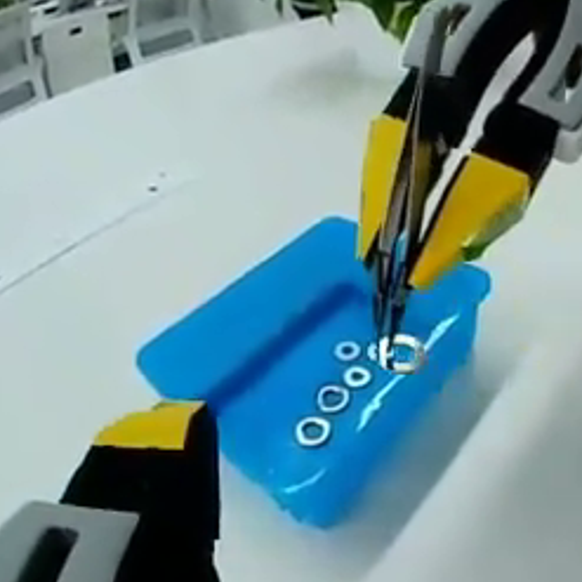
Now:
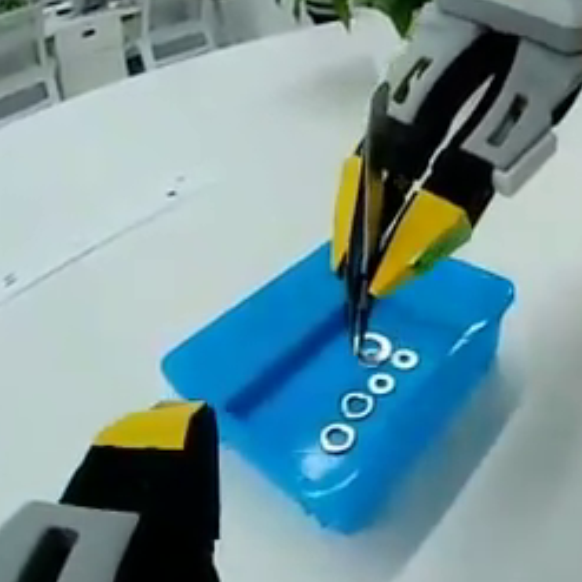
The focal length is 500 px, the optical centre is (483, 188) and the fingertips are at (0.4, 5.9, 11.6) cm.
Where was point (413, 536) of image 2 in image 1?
[389, 529]
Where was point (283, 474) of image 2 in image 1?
[258, 469]
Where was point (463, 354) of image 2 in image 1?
[438, 347]
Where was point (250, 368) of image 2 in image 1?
[226, 363]
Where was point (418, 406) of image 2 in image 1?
[393, 400]
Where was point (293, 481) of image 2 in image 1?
[267, 476]
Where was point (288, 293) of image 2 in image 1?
[266, 284]
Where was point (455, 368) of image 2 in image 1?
[432, 362]
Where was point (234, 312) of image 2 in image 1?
[209, 305]
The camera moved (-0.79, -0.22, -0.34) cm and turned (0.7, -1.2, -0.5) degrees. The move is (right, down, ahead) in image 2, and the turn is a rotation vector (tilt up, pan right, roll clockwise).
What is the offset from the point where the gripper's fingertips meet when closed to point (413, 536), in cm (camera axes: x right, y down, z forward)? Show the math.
Same point in image 1: (389, 529)
Lens distortion: too large to triangulate
Estimated depth ≈ 18.9 cm
Right of the camera ≈ -3.2 cm
Down from the camera ≈ 16.1 cm
Offset = (right, down, depth) - fingertips = (-3.2, 16.1, 18.9) - (0.4, 5.9, 11.6) = (-3.6, 10.2, 7.3) cm
Would the fingertips close on that exact spot? no
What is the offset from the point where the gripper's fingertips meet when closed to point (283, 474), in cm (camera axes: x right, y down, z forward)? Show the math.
Same point in image 1: (258, 469)
Lens distortion: too large to triangulate
Estimated depth ≈ 16.1 cm
Right of the camera ≈ -7.8 cm
Down from the camera ≈ 11.2 cm
Offset = (right, down, depth) - fingertips = (-7.8, 11.2, 16.1) - (0.4, 5.9, 11.6) = (-8.2, 5.3, 4.5) cm
Would the fingertips close on that exact spot? no
